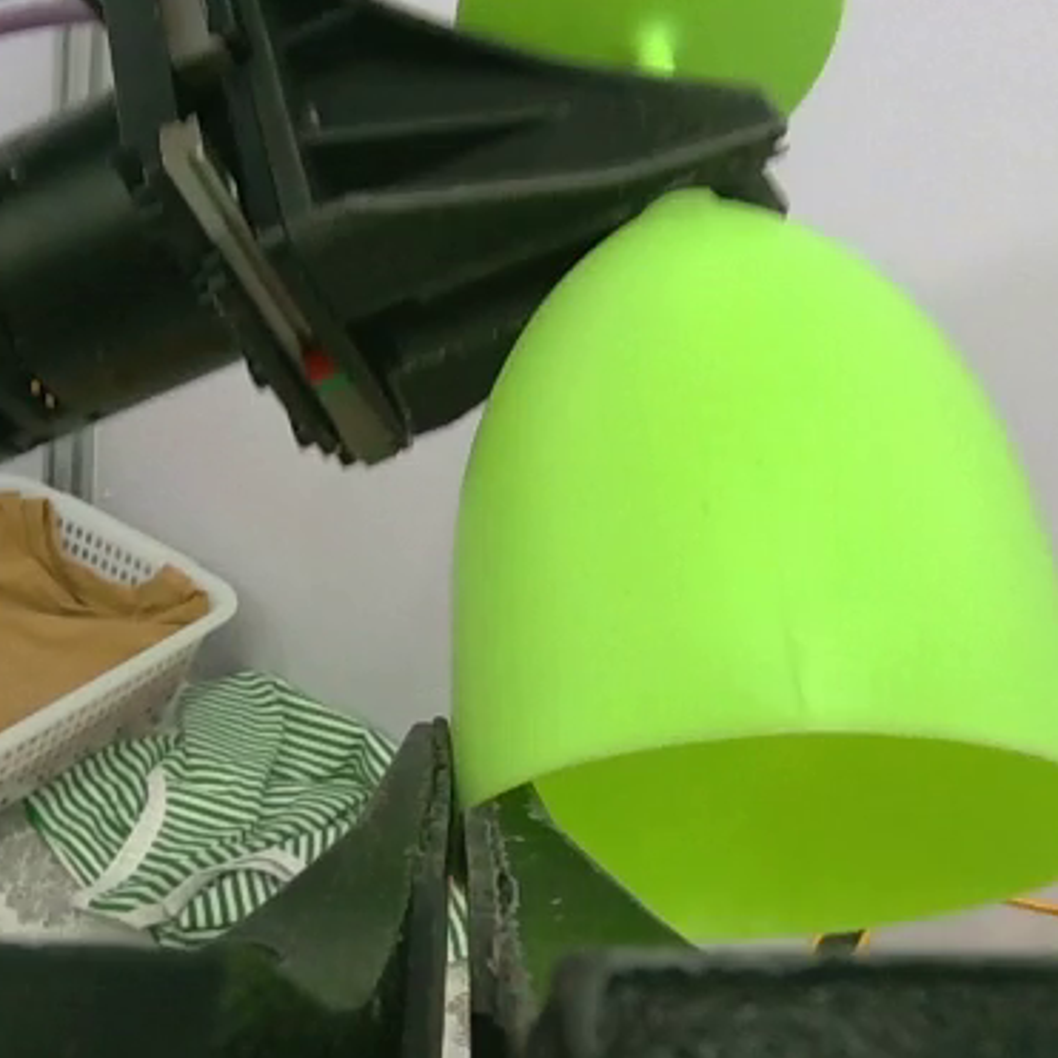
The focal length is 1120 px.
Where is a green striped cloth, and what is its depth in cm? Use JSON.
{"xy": [189, 822], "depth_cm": 74.8}
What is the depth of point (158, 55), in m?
0.18
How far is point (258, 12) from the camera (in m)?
0.20
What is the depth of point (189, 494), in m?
0.88
